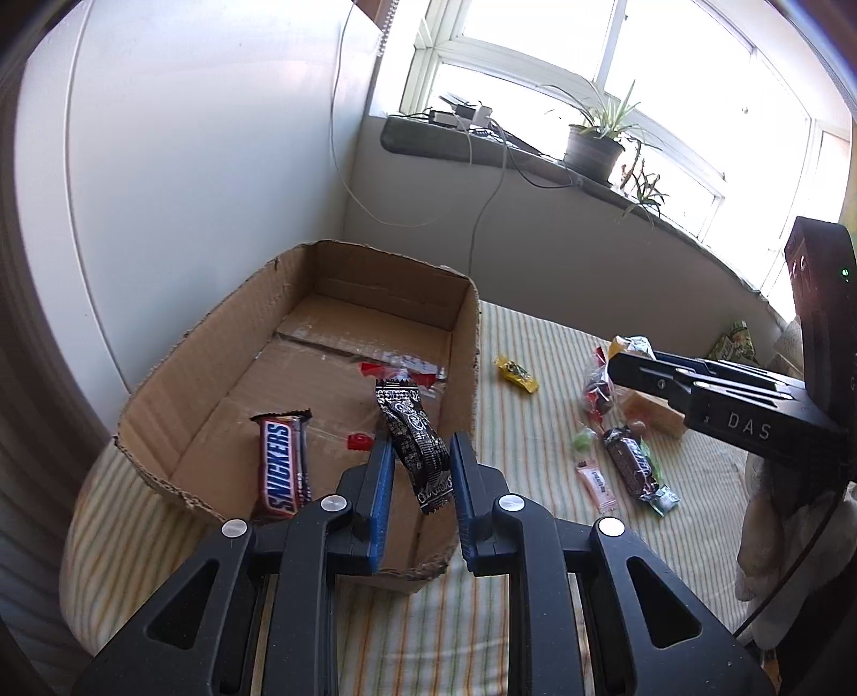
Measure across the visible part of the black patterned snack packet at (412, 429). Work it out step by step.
Real size ≈ 5.2 cm
Opposite edges: (391, 380), (445, 504)
Apparent size = √((445 - 391)² + (504 - 380)²) = 135 px
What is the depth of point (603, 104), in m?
0.532
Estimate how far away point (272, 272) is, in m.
0.249
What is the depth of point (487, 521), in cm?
7.3
